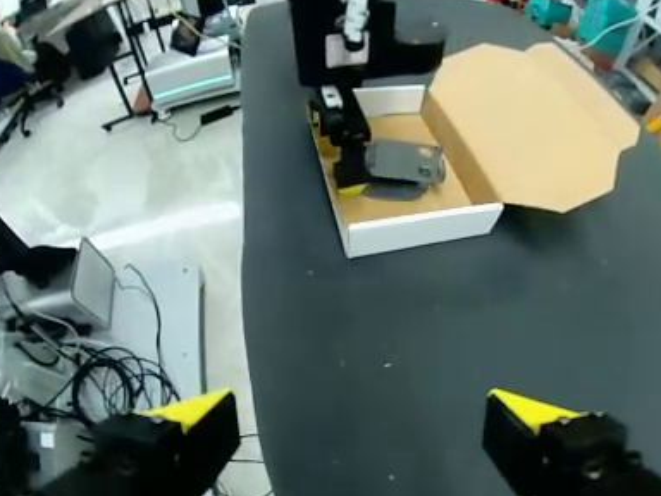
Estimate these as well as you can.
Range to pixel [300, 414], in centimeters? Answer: 24.3 centimeters from the camera.
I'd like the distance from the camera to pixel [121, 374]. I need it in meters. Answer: Looks like 0.863 meters.
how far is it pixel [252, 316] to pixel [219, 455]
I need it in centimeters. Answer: They're about 20.2 centimeters apart.
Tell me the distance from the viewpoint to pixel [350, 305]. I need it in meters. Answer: About 0.290 meters.
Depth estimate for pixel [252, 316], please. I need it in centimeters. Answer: Approximately 28.9 centimeters.
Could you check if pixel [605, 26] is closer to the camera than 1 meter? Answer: no
